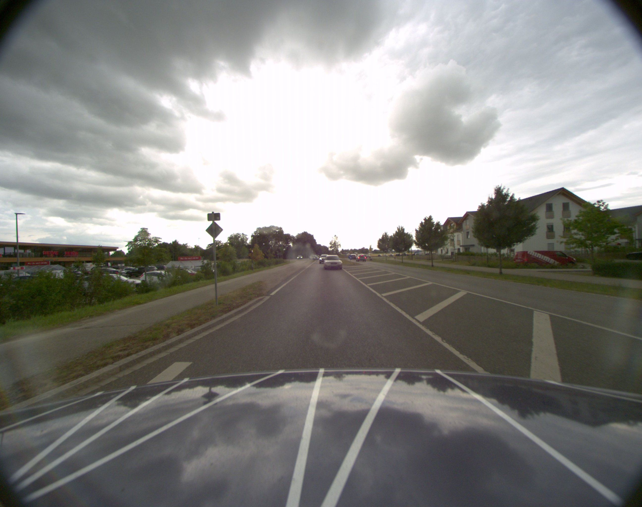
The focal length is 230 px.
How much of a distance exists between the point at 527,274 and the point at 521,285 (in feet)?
35.8

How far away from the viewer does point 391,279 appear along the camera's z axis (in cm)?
1423

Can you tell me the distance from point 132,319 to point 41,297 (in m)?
4.54

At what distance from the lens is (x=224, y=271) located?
81.2 ft

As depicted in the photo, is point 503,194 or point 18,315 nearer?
point 18,315

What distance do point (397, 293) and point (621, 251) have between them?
4340 centimetres

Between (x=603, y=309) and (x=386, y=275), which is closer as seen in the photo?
(x=603, y=309)

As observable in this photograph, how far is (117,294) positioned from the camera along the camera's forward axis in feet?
40.2

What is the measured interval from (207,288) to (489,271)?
25.6 meters

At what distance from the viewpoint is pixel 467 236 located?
4524 centimetres

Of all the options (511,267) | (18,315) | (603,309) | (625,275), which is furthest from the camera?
(511,267)

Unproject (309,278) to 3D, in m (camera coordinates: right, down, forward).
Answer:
(-0.88, 1.51, 15.27)

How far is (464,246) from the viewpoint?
45.0 m

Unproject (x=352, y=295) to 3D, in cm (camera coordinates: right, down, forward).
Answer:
(119, 155, 895)

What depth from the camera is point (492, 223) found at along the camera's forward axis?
714 inches

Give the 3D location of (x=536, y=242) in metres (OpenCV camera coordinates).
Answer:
(30.70, -1.98, 32.23)

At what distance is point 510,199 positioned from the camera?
17537 millimetres

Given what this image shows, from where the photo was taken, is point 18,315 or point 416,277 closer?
point 18,315

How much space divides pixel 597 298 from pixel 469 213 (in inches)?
1632

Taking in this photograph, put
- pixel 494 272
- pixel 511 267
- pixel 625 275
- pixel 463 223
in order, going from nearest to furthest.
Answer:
1. pixel 625 275
2. pixel 494 272
3. pixel 511 267
4. pixel 463 223

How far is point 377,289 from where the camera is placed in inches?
409

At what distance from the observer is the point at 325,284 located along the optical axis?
39.6 feet

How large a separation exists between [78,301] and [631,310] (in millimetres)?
19512
